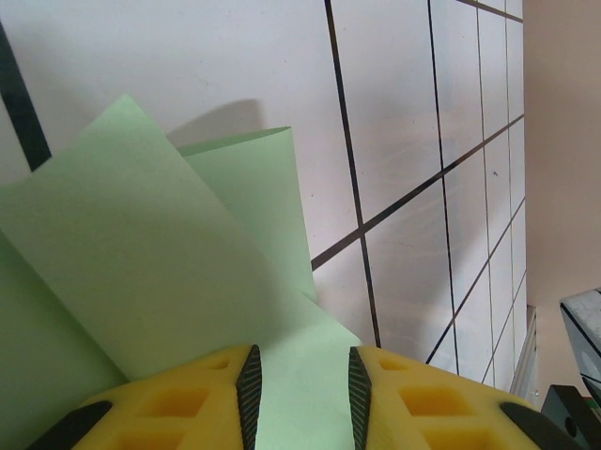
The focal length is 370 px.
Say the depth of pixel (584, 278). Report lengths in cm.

about 52.8 cm

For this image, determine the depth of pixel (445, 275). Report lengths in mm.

about 234 mm

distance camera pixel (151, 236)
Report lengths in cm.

about 7.7 cm

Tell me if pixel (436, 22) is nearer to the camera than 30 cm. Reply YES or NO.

YES

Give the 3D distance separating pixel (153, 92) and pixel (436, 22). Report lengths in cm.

about 18.6 cm

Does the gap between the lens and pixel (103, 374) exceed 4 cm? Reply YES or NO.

YES

